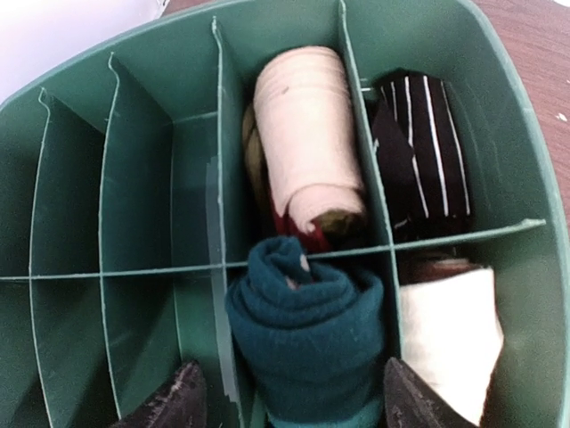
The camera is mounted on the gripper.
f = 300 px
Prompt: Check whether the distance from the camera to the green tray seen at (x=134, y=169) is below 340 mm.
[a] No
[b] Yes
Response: [b]

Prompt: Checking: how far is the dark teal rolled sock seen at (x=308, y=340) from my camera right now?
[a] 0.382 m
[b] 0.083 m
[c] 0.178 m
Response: [b]

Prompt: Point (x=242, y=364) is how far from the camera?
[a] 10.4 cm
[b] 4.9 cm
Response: [a]

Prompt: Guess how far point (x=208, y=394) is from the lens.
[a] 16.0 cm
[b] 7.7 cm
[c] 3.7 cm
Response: [a]

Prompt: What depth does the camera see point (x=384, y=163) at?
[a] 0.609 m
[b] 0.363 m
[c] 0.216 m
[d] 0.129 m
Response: [d]

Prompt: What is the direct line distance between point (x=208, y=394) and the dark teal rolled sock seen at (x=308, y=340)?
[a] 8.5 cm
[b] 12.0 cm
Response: [b]

